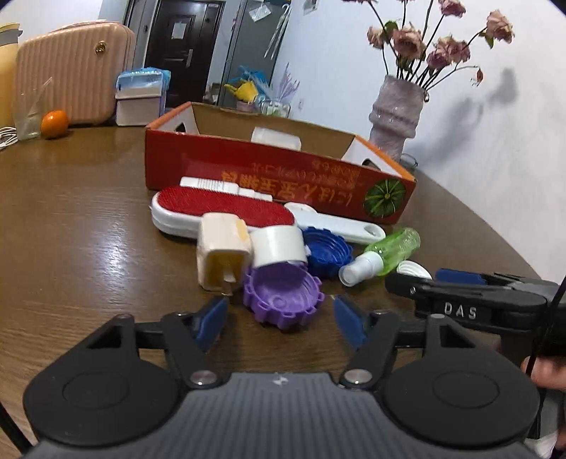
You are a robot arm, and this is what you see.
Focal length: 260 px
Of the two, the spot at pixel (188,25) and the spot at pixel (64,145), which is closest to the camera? the spot at pixel (64,145)
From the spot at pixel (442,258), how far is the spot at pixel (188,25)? about 494.0 cm
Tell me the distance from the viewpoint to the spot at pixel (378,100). about 60.9 cm
